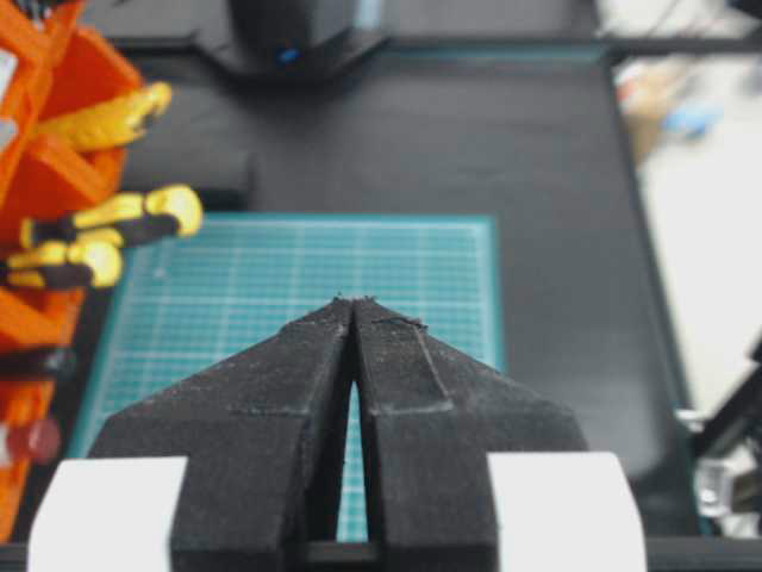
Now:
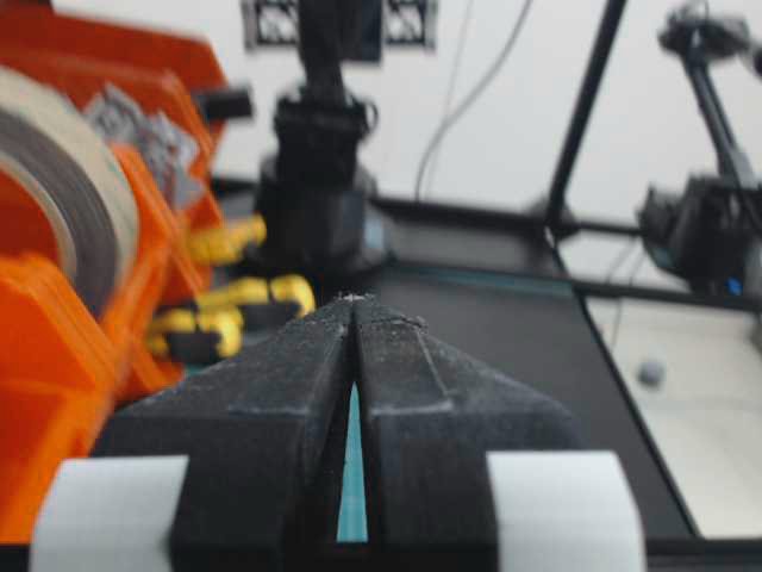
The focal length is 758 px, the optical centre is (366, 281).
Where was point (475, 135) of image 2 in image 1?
out of view
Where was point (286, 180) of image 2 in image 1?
out of view
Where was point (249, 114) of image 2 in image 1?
out of view
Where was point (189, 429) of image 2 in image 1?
on the gripper
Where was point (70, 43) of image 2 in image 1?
out of view
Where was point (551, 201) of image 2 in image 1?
out of view
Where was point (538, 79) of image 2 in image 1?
out of view
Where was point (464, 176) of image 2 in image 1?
out of view
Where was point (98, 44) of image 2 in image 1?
out of view
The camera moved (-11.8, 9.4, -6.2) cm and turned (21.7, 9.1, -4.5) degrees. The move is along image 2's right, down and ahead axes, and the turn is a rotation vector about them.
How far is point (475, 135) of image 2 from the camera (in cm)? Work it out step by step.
In image 1: out of view, so can't triangulate
Depth by eye ≈ 176.6 cm
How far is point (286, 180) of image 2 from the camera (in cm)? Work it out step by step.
In image 1: out of view, so can't triangulate
Depth by eye ≈ 73.1 cm
